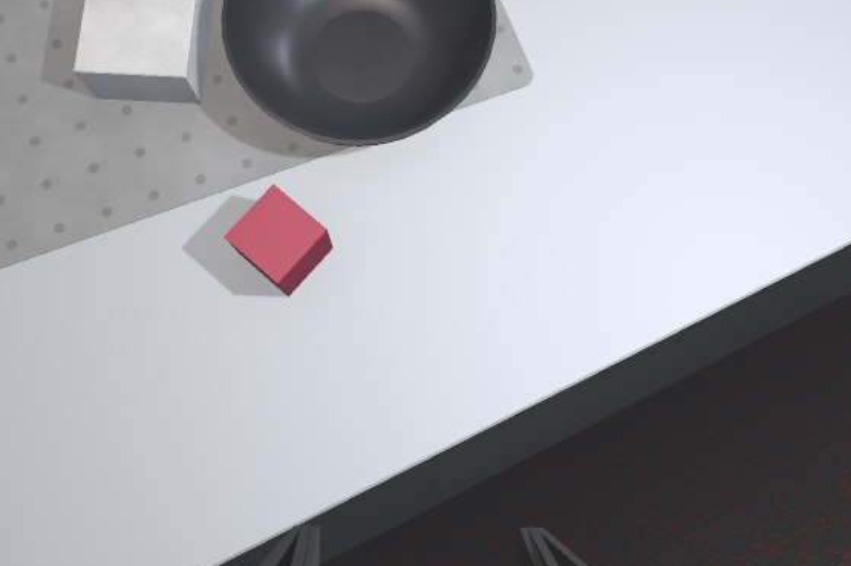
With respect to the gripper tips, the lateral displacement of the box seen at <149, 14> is 15.8cm to the left.
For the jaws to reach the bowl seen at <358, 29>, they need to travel 2.0cm to the left, 17.9cm up and 36.8cm forward.
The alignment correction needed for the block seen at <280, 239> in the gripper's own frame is 6.6cm to the left and 3.8cm up.
